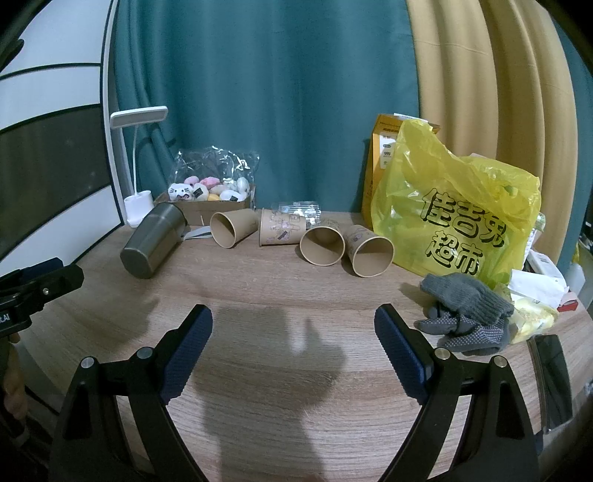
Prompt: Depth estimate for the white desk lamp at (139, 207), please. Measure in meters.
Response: about 0.536 m

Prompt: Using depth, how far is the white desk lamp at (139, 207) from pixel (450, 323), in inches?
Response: about 28.9 in

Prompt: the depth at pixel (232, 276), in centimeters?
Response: about 36.0 cm

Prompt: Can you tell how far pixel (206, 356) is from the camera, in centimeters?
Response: about 22.7 cm

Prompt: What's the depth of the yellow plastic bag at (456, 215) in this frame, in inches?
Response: about 12.2 in

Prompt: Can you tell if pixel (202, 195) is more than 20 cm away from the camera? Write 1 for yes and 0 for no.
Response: 1

